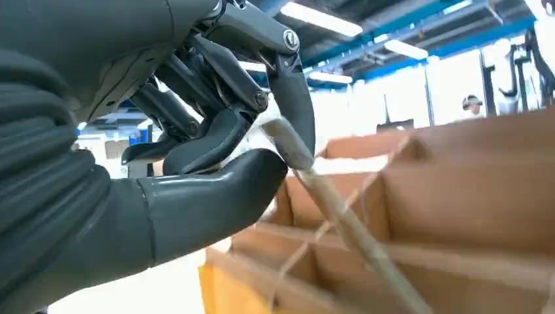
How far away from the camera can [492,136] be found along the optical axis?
178 mm

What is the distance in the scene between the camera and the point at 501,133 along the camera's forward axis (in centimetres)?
17.5

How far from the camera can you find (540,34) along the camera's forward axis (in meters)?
1.283

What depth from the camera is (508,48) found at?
1.431 meters

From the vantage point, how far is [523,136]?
168mm

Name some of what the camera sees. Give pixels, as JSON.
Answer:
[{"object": "card", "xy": [341, 219]}]

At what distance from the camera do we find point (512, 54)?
1425 mm
